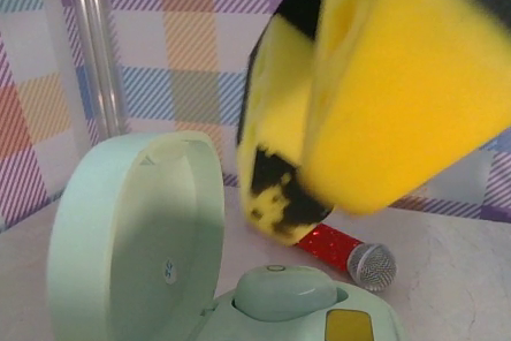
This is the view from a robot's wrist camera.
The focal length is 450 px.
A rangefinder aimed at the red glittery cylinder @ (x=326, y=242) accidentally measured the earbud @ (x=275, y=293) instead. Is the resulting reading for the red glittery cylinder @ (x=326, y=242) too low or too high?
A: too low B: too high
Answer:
A
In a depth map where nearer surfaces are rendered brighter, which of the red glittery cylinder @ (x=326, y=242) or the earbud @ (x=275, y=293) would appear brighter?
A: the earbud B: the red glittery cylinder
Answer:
A
